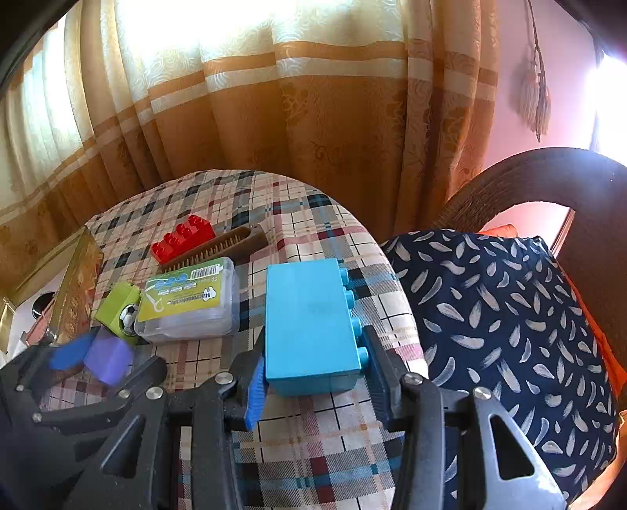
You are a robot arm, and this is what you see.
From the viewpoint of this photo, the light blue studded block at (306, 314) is 10.6 cm away.
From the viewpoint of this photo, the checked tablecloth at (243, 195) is 25.6 cm away.
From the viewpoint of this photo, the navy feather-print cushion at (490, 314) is 19.6 cm away.
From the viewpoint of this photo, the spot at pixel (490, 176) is 27.7 cm away.
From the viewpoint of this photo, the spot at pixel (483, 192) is 28.6 cm away.
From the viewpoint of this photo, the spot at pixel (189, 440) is 9.7 cm away.
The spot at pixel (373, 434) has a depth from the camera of 9.2 cm.
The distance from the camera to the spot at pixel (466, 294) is 21.7 cm.
